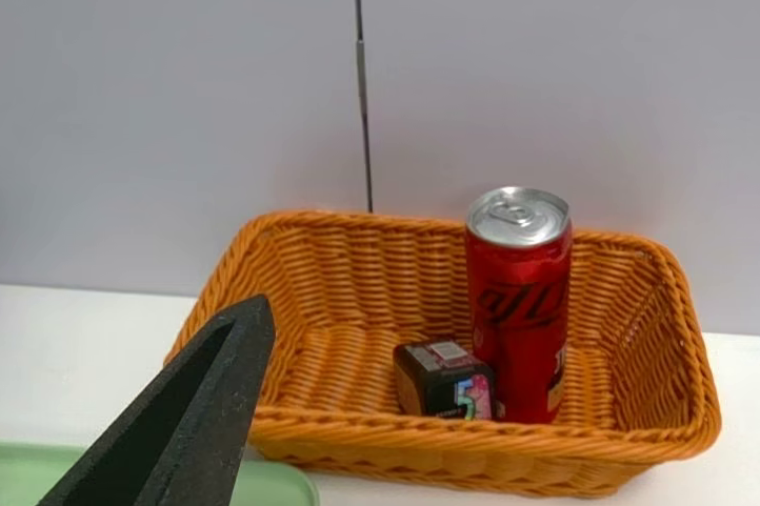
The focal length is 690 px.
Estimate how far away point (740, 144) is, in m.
0.434
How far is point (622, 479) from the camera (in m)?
0.386
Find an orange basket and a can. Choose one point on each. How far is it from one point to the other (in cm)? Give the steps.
Orange basket: pixel (361, 274), depth ≈ 48.9 cm
Can: pixel (520, 231), depth ≈ 34.3 cm
Gap in the image plane ≈ 10.3 cm
Depth gap = 48.9 - 34.3 = 14.6 cm
Straight-line distance = √(gap in the image plane² + depth gap²) = √(10.3² + 14.6²) = 17.9 cm
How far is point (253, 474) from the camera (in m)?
0.406
